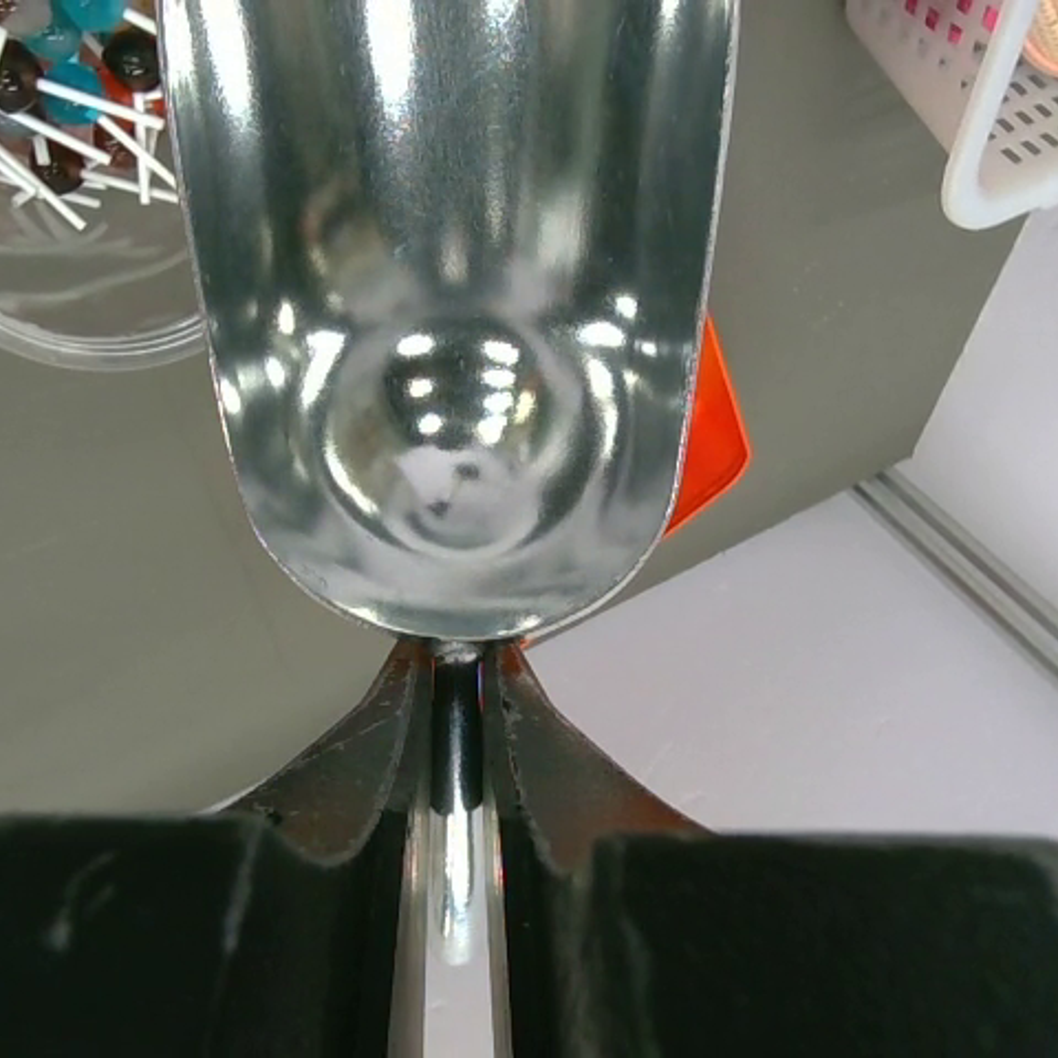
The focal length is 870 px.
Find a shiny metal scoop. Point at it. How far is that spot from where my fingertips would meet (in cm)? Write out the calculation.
Where the fingertips would meet: at (462, 654), depth ≈ 14.9 cm
Shiny metal scoop: at (452, 199), depth ≈ 9.9 cm
Forward = object depth − fingertip depth = 9.9 − 14.9 = -5.0 cm
Right of the fingertips ≈ 0.0 cm
Down from the fingertips ≈ -5.9 cm
Straight-line distance = √(forward² + right² + down²) = √((-5.0)² + 0.0² + (-5.9)²) = 7.7 cm
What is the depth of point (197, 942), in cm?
3.1
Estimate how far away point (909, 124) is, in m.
0.423
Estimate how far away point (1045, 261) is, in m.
0.544
